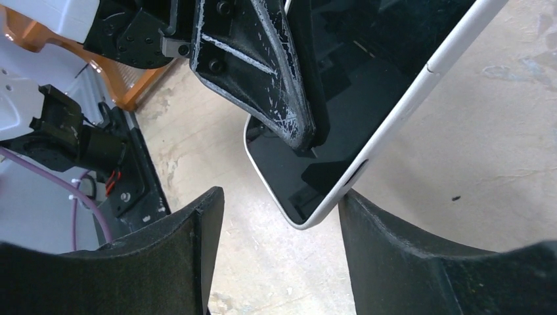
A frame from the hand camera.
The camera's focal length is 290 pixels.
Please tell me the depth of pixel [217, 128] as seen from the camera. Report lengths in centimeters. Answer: 38.7
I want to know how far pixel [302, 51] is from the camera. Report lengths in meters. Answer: 0.129
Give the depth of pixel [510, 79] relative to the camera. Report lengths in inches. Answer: 9.6
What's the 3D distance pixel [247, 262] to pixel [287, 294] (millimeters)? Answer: 57
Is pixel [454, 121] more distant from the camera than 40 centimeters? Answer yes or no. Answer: No
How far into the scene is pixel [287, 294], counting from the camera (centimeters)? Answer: 28.0
